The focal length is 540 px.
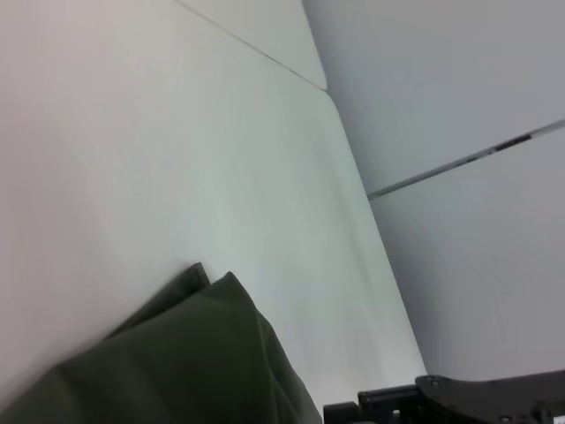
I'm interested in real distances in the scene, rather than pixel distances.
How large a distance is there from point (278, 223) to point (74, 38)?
206mm

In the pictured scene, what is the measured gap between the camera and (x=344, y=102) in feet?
2.37

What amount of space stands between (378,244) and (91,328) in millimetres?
465

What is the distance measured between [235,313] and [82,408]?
94 mm

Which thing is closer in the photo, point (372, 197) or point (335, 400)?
point (335, 400)

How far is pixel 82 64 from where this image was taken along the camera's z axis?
11.59 inches

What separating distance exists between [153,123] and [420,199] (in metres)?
0.43

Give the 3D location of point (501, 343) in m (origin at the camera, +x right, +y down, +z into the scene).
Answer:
(0.265, 0.150, 0.639)

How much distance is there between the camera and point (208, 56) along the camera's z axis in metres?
0.43

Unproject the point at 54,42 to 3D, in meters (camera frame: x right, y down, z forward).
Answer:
(-0.115, -0.089, 0.281)

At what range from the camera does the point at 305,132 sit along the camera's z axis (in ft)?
1.86

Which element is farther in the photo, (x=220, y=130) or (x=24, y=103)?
(x=220, y=130)

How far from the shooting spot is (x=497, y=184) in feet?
2.09

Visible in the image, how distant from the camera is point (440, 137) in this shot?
66.5 centimetres

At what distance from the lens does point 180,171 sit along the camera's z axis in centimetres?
33.9

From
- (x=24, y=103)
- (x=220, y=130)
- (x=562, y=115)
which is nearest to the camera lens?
(x=24, y=103)

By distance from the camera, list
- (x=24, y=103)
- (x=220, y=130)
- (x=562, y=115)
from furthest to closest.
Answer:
(x=562, y=115) > (x=220, y=130) > (x=24, y=103)

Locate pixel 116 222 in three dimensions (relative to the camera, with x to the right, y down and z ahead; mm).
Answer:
(-81, 3, 274)

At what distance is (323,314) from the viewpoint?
1.475 feet

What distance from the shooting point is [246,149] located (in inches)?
16.97

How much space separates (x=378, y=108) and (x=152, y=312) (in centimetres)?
51.0

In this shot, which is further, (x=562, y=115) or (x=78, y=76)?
(x=562, y=115)

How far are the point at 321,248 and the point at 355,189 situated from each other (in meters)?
0.18
